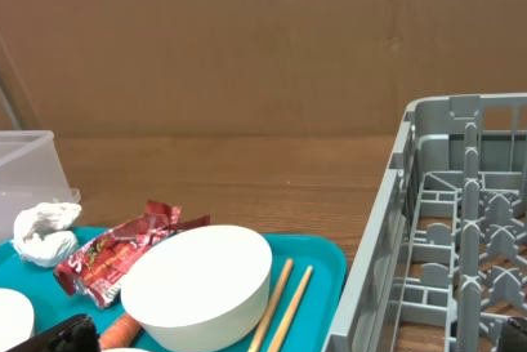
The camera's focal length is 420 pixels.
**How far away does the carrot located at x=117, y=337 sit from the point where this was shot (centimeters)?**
31.9

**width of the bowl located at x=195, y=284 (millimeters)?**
112

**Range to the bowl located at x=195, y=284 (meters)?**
0.333

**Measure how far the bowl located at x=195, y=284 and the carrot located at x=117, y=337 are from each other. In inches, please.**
2.7

